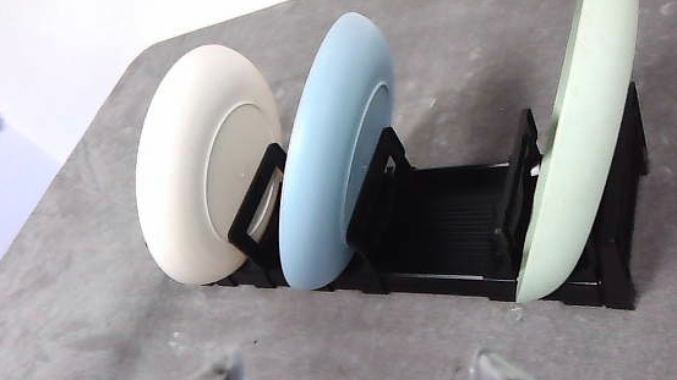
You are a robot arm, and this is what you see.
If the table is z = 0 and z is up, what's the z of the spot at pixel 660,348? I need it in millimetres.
0 millimetres
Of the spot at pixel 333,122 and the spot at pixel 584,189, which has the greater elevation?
the spot at pixel 333,122
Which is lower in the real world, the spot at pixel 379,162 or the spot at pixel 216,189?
the spot at pixel 379,162
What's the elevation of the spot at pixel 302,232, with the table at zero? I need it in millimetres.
129 millimetres
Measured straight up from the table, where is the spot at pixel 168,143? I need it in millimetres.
166 millimetres
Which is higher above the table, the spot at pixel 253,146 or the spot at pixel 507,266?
the spot at pixel 253,146
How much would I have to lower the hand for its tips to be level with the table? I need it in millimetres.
234 millimetres
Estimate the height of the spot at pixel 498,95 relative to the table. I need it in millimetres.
0 millimetres
